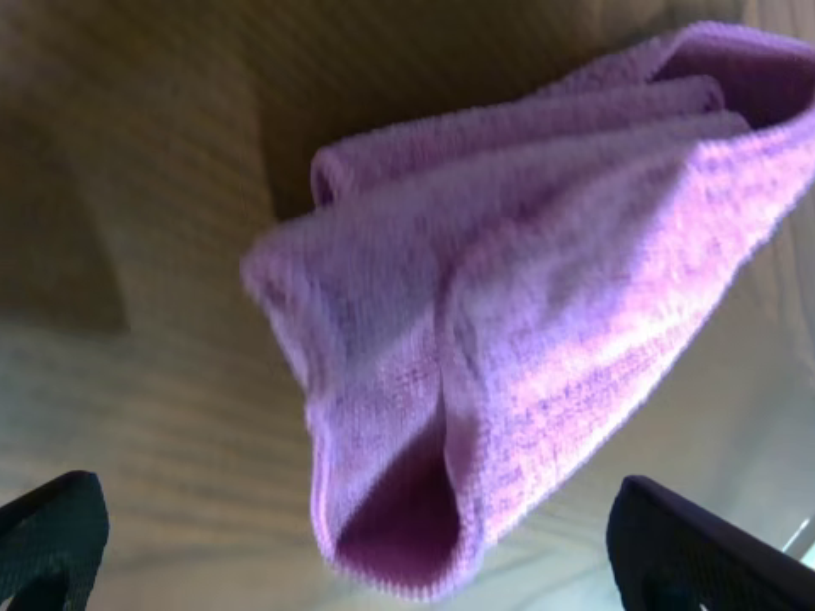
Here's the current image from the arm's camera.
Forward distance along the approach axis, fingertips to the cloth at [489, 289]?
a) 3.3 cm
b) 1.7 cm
b) 1.7 cm
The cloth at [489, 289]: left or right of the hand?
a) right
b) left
a) right
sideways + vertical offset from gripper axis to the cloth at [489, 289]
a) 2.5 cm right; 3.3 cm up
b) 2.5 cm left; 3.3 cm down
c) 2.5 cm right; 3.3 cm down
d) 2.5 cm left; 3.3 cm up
a) 2.5 cm right; 3.3 cm up
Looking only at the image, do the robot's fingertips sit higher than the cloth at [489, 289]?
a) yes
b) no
b) no
